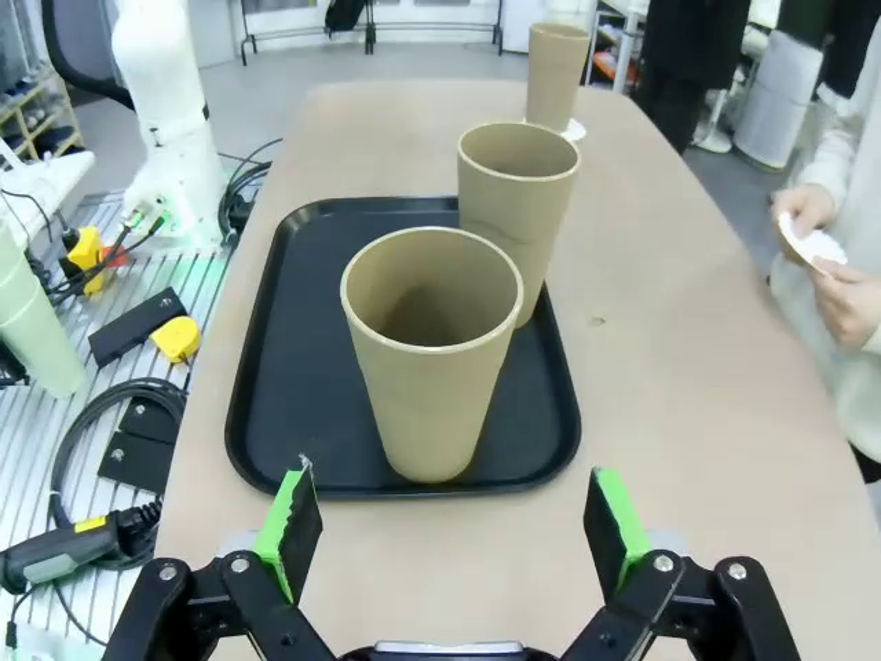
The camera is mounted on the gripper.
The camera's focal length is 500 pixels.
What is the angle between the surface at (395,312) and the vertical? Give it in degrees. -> approximately 2 degrees
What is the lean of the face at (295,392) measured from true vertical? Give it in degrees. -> approximately 89 degrees
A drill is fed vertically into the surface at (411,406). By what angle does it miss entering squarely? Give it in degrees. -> approximately 84 degrees
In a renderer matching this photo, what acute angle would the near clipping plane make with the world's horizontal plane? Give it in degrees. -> approximately 41 degrees
